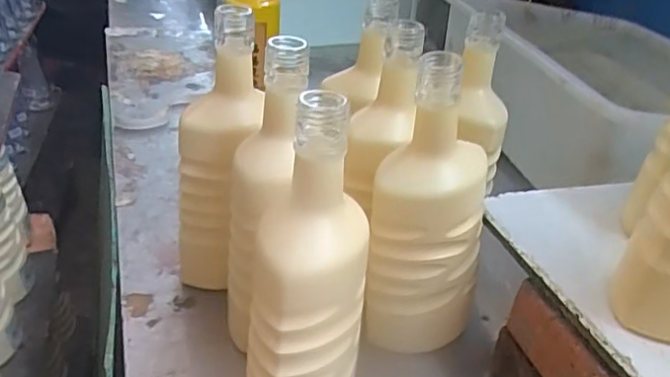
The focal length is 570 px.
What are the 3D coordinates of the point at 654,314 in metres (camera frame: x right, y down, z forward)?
(0.201, 0.079, 0.360)

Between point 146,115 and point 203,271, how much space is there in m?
0.337

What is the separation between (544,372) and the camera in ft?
1.351

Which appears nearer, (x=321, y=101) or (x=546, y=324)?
(x=321, y=101)

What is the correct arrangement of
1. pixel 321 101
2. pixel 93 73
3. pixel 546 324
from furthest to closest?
pixel 93 73 → pixel 546 324 → pixel 321 101

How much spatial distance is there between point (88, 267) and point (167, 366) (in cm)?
102.2

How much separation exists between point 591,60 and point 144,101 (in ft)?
2.213

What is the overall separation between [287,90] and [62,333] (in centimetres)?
86.1

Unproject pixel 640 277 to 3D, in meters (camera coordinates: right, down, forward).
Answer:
(0.191, 0.056, 0.358)

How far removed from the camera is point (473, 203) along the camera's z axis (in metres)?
0.420

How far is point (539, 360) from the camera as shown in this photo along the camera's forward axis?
16.42 inches

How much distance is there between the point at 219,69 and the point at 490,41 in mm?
235

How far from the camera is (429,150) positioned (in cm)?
40.3

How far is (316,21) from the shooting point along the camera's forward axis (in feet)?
3.262

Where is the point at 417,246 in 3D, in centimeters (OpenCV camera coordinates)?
(6.1, 4.3, 42.4)

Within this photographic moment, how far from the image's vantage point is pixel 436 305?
0.463 metres

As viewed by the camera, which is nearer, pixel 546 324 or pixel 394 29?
pixel 546 324

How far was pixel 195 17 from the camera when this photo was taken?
1.084 metres

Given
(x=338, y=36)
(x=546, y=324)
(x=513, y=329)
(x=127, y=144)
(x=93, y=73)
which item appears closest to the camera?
(x=546, y=324)

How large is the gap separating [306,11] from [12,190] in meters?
0.535

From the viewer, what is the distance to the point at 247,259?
435mm

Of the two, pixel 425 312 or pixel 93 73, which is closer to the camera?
pixel 425 312

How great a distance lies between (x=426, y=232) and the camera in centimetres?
41.6
